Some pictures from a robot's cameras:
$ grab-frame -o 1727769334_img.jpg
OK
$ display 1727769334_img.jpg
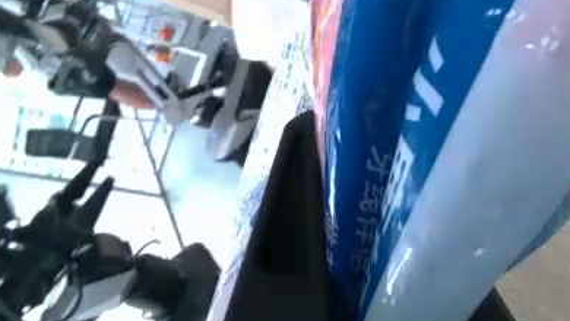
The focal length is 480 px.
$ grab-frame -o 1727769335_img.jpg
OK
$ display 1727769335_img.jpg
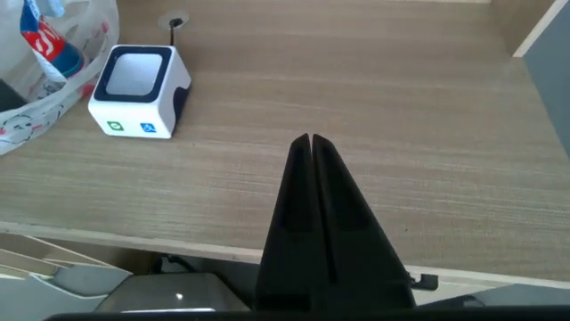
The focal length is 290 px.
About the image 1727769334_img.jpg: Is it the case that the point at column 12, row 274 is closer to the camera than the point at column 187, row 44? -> Yes
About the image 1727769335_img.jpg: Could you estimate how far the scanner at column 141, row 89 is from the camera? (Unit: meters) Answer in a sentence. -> The distance from the camera to the scanner at column 141, row 89 is 0.37 metres.
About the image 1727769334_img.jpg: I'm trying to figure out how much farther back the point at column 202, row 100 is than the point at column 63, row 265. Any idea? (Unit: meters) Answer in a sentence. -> Compared with the point at column 63, row 265, the point at column 202, row 100 is farther from the lens by 1.71 metres.
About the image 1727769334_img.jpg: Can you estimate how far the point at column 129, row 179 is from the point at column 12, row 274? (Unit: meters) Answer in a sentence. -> From the point at column 12, row 274 to the point at column 129, row 179 it is 3.13 metres.
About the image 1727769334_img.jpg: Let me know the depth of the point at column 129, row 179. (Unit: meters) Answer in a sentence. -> In camera coordinates, the point at column 129, row 179 has a depth of 3.62 metres.
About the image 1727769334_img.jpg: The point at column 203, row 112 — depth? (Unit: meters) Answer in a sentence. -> The point at column 203, row 112 is at a depth of 2.38 metres.
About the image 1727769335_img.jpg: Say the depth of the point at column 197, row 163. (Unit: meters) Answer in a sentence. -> Along the camera's viewing axis, the point at column 197, row 163 is 0.37 metres out.
